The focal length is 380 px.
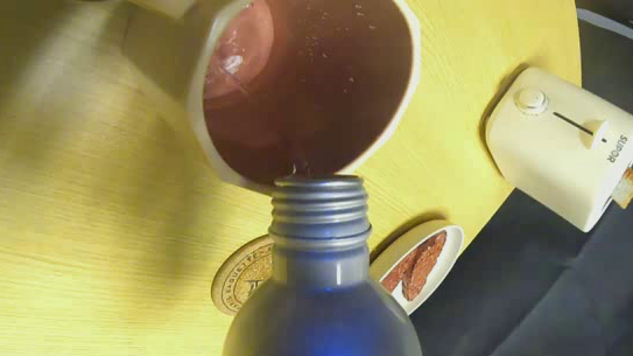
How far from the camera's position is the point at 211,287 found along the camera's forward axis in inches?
12.44

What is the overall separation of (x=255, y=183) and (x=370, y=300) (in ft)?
0.236

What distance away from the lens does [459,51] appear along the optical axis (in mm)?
346

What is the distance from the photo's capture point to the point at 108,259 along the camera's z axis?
246 mm

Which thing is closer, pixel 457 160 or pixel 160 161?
pixel 160 161

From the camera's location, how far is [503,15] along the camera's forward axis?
349 mm

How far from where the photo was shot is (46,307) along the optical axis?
0.223 meters

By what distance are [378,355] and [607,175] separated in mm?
370

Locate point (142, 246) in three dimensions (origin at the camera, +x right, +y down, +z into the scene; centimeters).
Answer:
(-13.0, 5.2, 26.0)

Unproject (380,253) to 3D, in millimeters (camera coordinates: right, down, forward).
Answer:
(77, 102, 444)

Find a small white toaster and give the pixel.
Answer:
(562, 145)

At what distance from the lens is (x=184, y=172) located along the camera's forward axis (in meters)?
0.254

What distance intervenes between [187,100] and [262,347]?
8.7 cm

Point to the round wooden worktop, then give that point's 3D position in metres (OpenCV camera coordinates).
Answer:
(13,253), at (-0.206, 0.042, 0.195)

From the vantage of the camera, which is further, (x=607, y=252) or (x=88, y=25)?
(x=607, y=252)

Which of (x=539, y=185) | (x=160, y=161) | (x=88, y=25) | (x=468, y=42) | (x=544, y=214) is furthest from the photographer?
(x=544, y=214)

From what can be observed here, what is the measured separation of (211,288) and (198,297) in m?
0.015

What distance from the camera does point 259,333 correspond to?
3.59 inches

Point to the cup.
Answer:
[304,74]

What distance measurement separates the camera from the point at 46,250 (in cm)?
21.1
